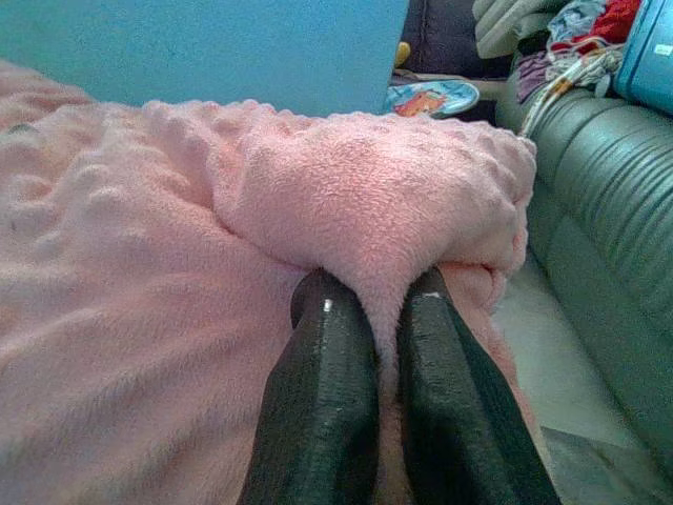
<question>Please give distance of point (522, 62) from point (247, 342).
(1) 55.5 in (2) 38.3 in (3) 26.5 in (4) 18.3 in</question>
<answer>(1)</answer>
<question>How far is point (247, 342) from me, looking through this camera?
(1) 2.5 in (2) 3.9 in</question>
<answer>(2)</answer>
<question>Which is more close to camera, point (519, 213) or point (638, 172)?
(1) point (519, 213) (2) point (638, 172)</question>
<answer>(1)</answer>
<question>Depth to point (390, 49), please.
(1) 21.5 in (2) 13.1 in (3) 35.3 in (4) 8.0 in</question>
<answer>(2)</answer>
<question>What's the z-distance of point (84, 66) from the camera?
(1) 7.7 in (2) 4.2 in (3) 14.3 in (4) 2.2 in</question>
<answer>(3)</answer>
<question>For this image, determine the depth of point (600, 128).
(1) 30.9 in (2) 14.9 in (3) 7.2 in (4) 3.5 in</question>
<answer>(1)</answer>
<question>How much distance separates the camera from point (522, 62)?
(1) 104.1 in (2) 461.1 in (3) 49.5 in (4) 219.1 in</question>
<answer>(3)</answer>
